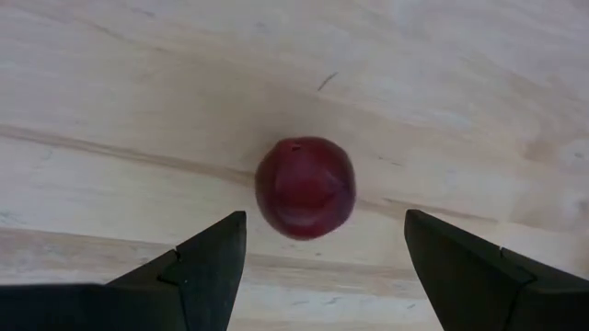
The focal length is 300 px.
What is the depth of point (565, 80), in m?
0.196
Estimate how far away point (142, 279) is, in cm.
6.0
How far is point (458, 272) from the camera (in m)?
0.075
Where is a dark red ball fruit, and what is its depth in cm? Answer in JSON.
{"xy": [305, 187], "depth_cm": 12.4}
